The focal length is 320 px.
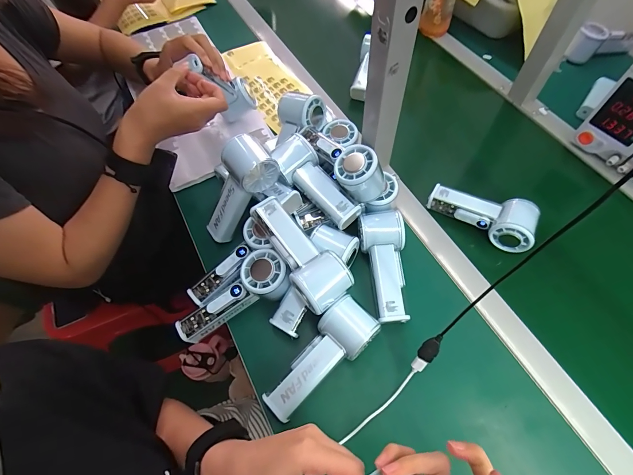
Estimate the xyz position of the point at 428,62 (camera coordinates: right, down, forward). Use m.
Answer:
(0.299, -0.462, 0.834)

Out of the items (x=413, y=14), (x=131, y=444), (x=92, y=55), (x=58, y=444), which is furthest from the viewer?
(x=92, y=55)

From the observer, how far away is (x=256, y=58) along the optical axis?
0.713 m

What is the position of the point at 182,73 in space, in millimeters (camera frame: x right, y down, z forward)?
(-177, -220, 442)

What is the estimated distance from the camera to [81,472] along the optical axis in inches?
8.87

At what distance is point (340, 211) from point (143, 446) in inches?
12.27

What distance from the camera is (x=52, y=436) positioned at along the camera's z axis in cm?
22.1

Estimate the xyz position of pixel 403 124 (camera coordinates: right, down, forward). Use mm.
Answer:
(284, -365, 1019)

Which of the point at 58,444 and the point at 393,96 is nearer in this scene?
the point at 58,444

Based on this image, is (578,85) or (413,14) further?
(578,85)

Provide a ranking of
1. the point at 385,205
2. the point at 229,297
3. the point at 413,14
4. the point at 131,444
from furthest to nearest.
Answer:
the point at 385,205 > the point at 229,297 > the point at 413,14 > the point at 131,444

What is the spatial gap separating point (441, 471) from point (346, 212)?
0.939 ft

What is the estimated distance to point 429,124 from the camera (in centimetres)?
99.6

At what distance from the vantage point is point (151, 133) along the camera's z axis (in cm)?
42.9

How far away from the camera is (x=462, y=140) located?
3.240 ft

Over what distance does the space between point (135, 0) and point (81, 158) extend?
589mm

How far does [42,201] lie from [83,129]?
126 mm

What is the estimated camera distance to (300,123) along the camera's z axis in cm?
49.3

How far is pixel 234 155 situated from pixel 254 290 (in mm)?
177

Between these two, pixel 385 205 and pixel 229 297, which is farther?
pixel 385 205

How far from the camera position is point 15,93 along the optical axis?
1.370ft

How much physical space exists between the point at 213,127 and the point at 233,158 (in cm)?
22.2

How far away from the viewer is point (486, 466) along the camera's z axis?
21.6 centimetres
